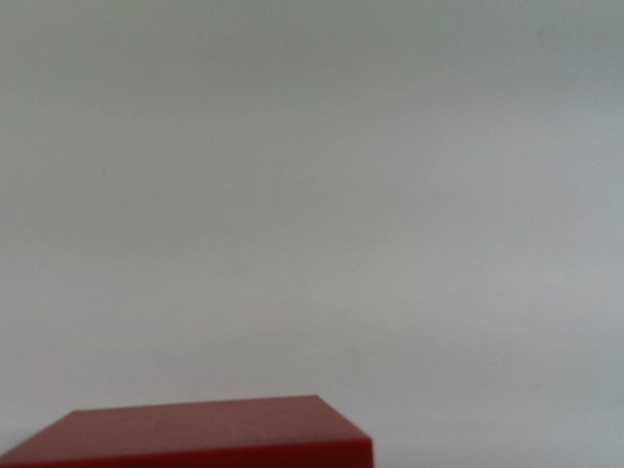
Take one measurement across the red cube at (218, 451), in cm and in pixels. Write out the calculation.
Physical span ≈ 5.6 cm
Endpoints: (7, 451), (372, 451)
Span in the image = 372 − 7 = 365 px
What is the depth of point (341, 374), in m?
0.158
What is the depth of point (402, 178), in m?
0.166
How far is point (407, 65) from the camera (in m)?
0.173
